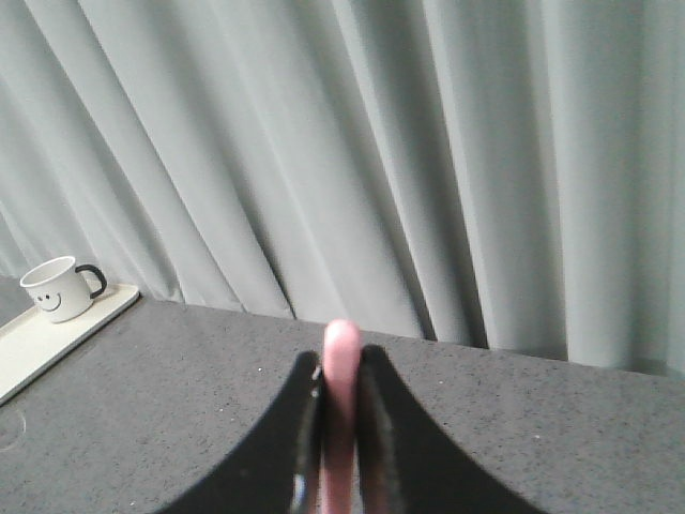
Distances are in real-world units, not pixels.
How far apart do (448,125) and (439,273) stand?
171mm

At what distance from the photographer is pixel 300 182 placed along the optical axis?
0.58 metres

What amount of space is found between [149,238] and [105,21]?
1.150 ft

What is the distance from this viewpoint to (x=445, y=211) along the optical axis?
1.824ft

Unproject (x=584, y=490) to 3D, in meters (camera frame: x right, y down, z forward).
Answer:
(0.195, 0.195, 0.421)

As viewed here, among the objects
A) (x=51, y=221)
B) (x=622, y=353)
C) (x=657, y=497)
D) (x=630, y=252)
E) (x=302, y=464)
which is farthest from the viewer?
(x=51, y=221)

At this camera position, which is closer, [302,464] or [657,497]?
[302,464]

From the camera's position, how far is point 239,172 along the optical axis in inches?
25.94

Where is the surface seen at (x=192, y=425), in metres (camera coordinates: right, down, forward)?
(-0.170, 0.209, 0.612)

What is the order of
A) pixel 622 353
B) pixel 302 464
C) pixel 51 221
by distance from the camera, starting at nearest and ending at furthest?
pixel 302 464 → pixel 622 353 → pixel 51 221

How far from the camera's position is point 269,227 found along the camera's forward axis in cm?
68.3

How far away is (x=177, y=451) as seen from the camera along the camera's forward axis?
58.3 cm

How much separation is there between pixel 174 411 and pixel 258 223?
9.98 inches

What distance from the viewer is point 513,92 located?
0.46 metres

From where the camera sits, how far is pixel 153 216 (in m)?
0.76

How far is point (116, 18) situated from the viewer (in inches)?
22.70

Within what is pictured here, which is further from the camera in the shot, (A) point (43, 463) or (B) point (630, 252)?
(A) point (43, 463)

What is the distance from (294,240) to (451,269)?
0.20 metres

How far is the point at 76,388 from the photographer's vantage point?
74.4 centimetres

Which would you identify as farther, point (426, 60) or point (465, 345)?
point (465, 345)

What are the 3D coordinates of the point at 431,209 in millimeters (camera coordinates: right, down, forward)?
(96, -37, 547)

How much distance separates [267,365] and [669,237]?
461 millimetres

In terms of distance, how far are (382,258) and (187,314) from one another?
0.39 m
